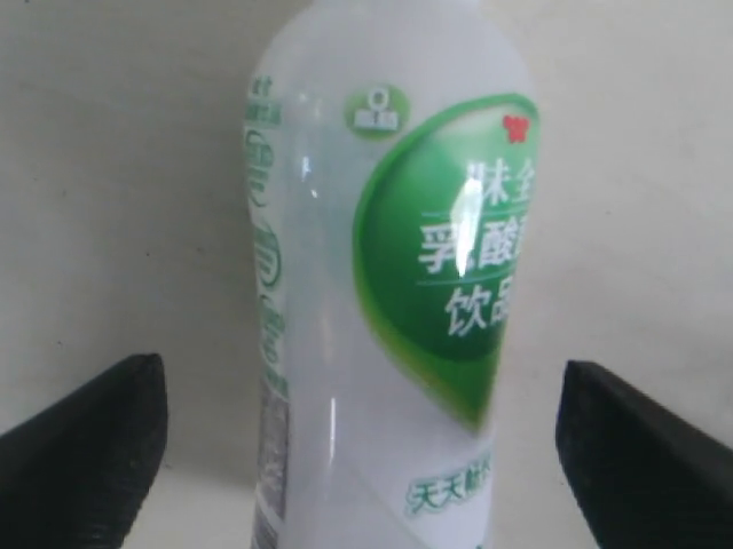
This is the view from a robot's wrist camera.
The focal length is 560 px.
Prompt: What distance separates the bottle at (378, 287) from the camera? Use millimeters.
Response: 105 mm

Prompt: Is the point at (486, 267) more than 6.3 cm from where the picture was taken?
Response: yes

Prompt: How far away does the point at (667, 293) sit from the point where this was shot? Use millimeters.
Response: 178 mm

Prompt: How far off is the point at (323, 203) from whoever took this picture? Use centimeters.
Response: 10.2 cm

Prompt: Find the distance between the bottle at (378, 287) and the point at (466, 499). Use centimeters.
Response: 5.4 cm

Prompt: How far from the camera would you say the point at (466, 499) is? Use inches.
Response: 4.8 in

